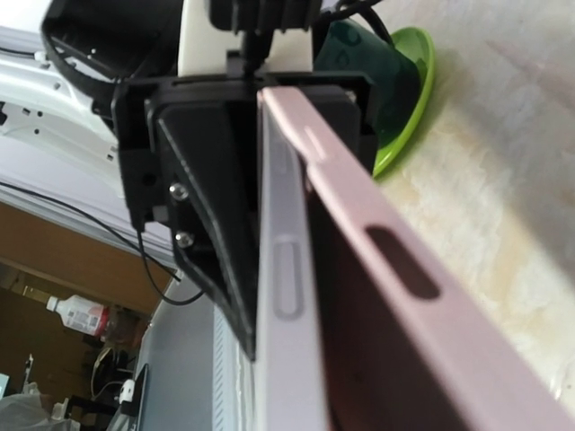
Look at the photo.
- dark green cup position in the image: (359, 63)
